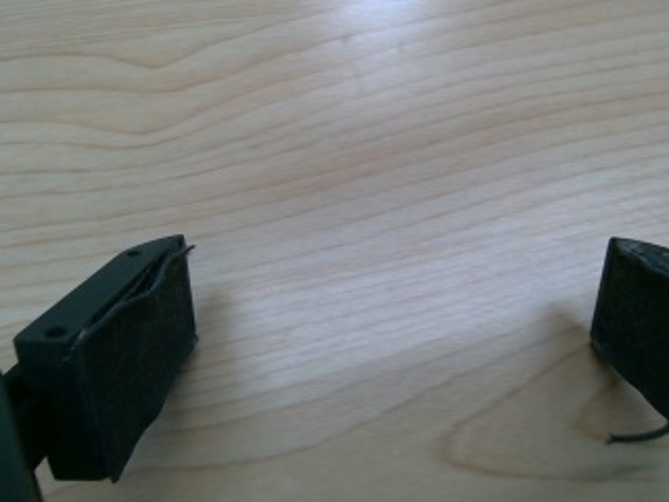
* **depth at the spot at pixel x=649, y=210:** 12.8 centimeters
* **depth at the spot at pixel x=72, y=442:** 6.7 centimeters
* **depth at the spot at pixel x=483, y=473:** 10.7 centimeters
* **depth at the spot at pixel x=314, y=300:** 12.2 centimeters
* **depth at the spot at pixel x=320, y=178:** 13.4 centimeters
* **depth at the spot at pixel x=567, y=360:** 11.5 centimeters
